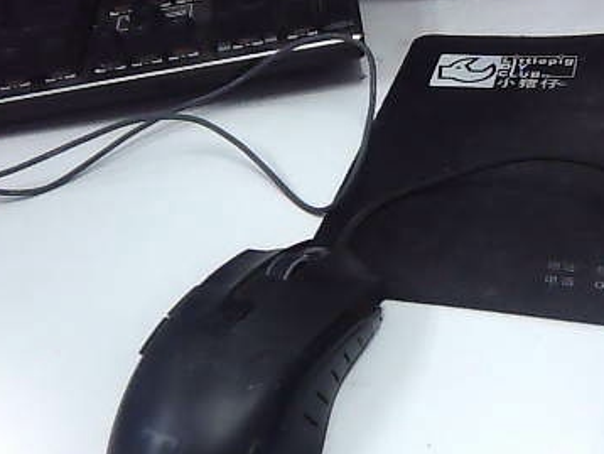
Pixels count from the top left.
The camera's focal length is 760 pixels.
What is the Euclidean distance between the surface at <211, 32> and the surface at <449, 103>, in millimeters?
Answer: around 130 mm
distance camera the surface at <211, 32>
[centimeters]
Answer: around 41.0 cm
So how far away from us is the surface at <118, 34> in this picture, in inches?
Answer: around 16.6 in
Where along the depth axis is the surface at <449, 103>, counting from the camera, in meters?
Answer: around 0.383 m
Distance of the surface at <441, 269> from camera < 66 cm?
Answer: yes
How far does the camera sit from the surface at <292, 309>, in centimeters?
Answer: around 24.7 cm
